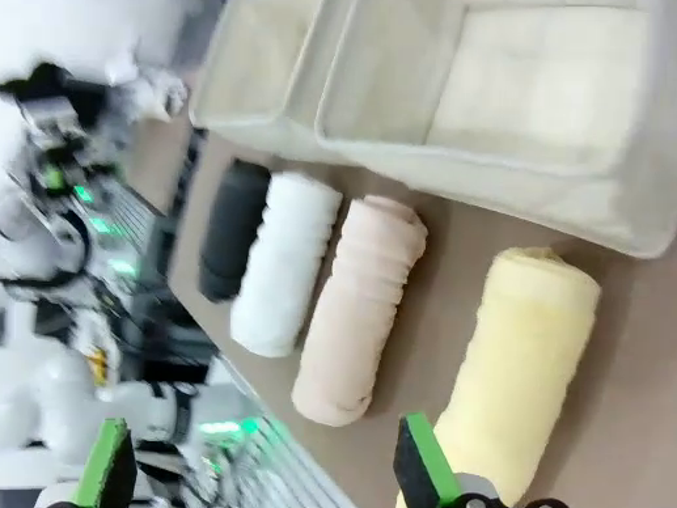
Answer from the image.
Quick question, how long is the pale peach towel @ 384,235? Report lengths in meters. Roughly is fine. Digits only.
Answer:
0.21
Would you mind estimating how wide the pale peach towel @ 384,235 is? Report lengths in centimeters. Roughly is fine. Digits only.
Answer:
7
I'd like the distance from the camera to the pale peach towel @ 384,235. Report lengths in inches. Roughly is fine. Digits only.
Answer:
15
